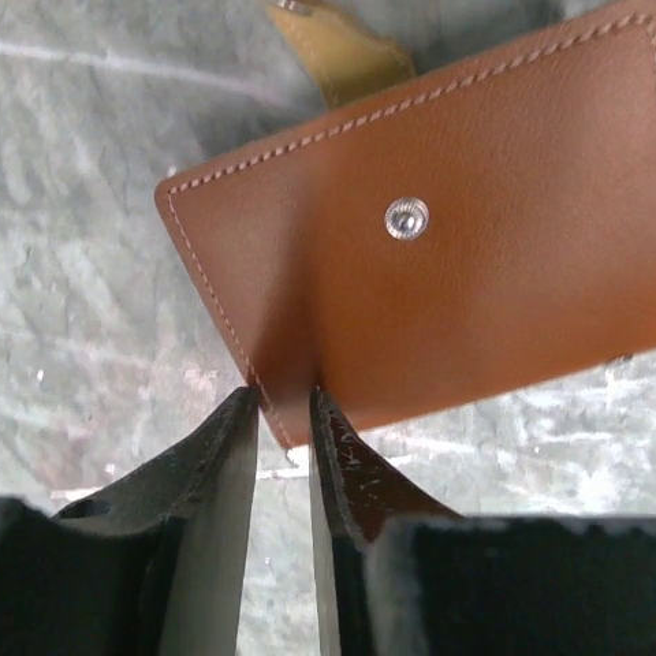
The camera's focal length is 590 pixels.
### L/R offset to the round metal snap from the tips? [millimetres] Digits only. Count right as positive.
27

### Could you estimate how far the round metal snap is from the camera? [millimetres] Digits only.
128

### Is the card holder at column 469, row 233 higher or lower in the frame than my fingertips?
Higher.

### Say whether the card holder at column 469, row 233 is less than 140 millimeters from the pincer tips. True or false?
True.

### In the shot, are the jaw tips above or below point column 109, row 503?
Above.

